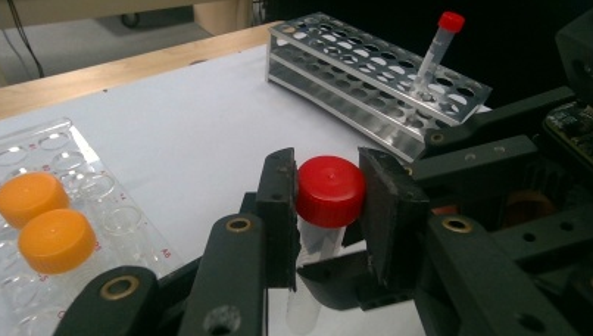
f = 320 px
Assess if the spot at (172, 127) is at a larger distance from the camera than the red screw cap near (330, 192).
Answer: Yes
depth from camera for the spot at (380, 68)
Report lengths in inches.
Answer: 13.5 inches
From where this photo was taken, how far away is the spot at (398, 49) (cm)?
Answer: 38.9 centimetres
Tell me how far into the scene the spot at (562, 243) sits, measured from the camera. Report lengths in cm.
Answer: 9.0 centimetres
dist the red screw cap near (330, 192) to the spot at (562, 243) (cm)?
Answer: 6.7 centimetres
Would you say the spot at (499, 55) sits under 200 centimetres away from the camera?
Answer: Yes
